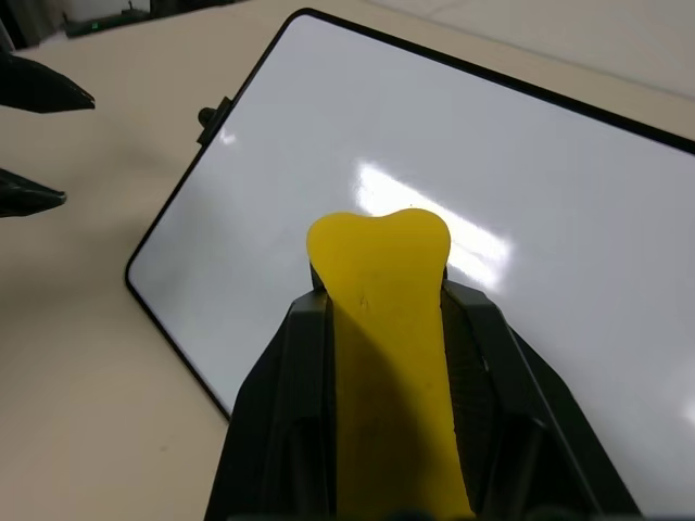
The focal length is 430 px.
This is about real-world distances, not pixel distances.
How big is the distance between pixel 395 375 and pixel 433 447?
0.02m

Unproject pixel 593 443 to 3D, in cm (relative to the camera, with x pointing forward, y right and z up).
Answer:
(6.0, 3.6, -2.6)

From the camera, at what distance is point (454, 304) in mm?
85

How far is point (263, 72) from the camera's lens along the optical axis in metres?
0.19

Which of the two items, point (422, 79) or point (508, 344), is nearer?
point (508, 344)

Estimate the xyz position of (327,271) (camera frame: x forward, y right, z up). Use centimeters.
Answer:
(9.8, -0.3, -0.3)

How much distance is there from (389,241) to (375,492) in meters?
0.05

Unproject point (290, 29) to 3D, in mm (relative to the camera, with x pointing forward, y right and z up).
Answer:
(189, -23, 102)

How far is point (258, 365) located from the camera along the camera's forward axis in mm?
72

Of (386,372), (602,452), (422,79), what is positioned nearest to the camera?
(602,452)

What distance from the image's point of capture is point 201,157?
0.20m

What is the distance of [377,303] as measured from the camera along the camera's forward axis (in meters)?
0.10

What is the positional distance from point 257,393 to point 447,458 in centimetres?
4.1

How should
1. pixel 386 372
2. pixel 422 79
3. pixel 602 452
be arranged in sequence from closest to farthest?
pixel 602 452, pixel 386 372, pixel 422 79

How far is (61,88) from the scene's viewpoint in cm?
20.1

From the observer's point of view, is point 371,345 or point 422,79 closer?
point 371,345

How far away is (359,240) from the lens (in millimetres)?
102

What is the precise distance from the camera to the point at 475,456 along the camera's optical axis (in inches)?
2.76

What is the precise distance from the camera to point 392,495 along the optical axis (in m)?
0.08

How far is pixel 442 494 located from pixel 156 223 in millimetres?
190

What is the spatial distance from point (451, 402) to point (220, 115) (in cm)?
17.1

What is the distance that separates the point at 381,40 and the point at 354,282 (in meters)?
0.12

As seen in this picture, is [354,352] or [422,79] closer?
[354,352]
